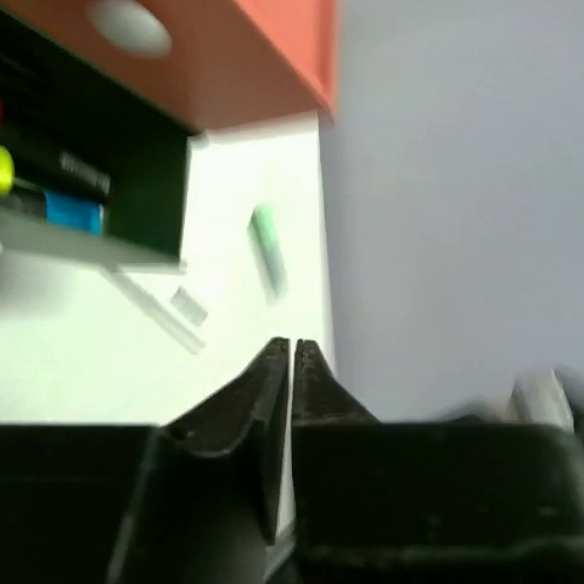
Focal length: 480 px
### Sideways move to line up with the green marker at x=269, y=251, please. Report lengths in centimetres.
left: 4.5

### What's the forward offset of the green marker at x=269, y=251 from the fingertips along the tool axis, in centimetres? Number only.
32.6

